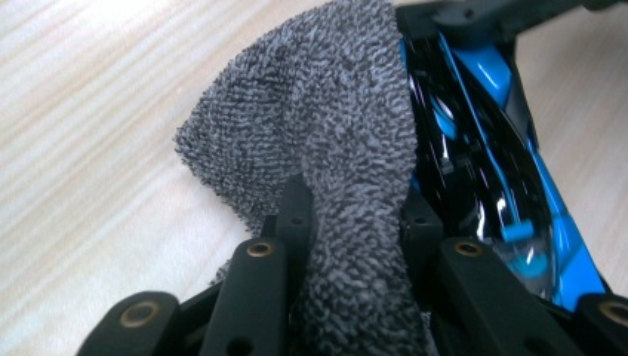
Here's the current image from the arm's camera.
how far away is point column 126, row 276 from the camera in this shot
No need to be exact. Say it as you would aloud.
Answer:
five inches
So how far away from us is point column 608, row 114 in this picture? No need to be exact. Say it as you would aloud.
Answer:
six inches
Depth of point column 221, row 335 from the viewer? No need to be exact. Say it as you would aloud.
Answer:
two inches
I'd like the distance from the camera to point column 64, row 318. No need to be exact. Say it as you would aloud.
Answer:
four inches
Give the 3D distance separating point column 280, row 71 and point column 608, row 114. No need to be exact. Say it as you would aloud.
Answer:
seven inches
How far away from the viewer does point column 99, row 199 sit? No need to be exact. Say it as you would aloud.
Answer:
five inches
